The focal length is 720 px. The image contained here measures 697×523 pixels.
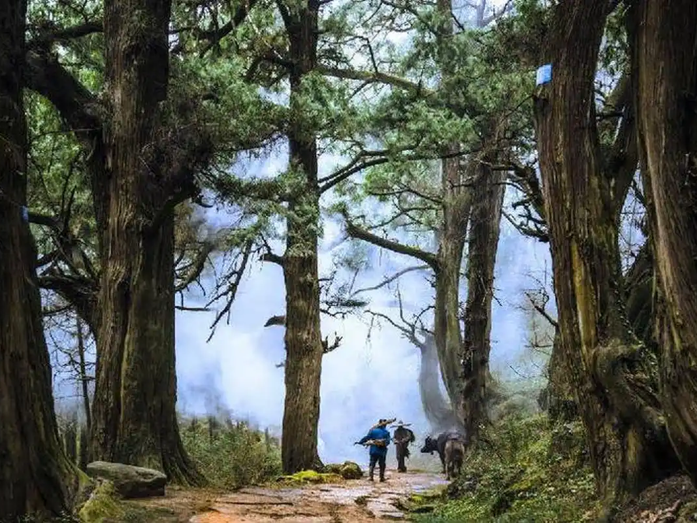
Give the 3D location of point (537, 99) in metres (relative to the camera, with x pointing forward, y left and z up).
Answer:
(5.77, -1.51, 1.29)

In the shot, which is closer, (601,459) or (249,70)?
(601,459)

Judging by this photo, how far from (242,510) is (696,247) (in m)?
5.04

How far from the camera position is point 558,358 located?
11.0 m

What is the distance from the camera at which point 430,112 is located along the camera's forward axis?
11826 millimetres

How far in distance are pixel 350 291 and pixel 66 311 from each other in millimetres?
6547

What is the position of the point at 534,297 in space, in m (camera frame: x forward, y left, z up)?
(13.00, -3.34, -0.64)

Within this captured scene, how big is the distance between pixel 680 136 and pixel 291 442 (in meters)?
11.4

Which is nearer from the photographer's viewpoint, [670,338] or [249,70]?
[670,338]

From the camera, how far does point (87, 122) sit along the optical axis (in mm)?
9518

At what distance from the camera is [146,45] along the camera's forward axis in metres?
9.33

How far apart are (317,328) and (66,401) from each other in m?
14.8

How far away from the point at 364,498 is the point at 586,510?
4.49 metres

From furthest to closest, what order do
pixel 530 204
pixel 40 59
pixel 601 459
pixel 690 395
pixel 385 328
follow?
pixel 385 328 → pixel 40 59 → pixel 530 204 → pixel 601 459 → pixel 690 395

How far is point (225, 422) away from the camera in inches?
1094

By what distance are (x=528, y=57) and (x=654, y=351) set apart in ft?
15.2

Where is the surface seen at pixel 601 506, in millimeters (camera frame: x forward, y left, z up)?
(5256, -1831, -1777)

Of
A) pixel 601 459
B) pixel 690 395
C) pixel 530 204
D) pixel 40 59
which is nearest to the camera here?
pixel 690 395

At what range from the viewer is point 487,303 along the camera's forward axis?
43.4 ft

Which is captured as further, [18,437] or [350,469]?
[350,469]

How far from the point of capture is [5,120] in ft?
20.9

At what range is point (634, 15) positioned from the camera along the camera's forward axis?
469 cm

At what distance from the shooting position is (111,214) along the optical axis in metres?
9.32
